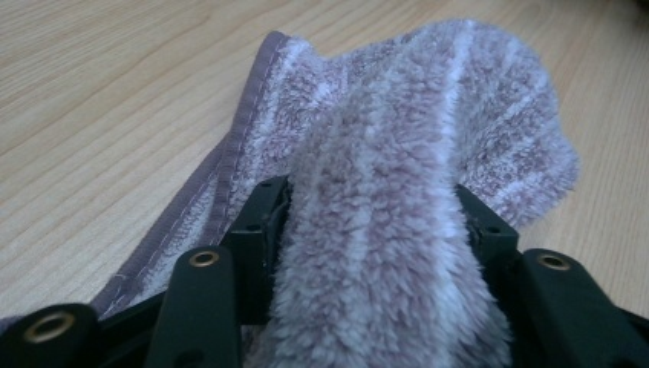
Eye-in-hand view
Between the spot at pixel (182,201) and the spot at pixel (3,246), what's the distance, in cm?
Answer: 5.3 centimeters
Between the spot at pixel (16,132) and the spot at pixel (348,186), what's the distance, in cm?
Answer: 12.9 centimeters
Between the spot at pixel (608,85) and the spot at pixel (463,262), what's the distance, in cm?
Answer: 21.3 centimeters
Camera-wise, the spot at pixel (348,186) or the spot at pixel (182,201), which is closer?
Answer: the spot at pixel (348,186)
